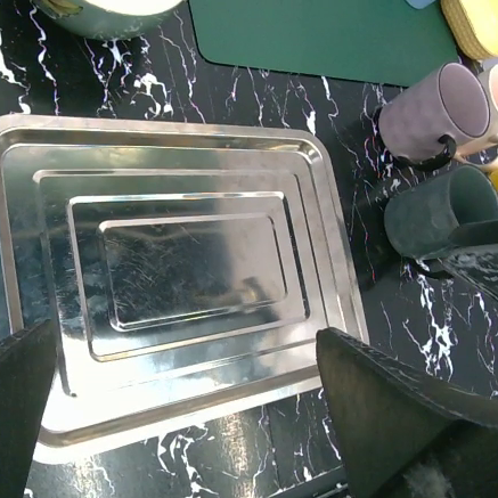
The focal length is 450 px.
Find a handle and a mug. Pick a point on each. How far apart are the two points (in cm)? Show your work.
Handle: at (437, 162), depth ≈ 49.4 cm
Mug: at (439, 114), depth ≈ 46.4 cm
Difference in the image plane ≈ 4.5 cm
Depth difference = 49.4 - 46.4 = 3.0 cm
Total distance = sqrt(difference in the image plane^2 + depth difference^2) = sqrt(4.5^2 + 3.0^2) = 5.4 cm
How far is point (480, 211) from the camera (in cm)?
46.8
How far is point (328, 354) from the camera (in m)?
0.14
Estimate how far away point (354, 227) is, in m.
0.49
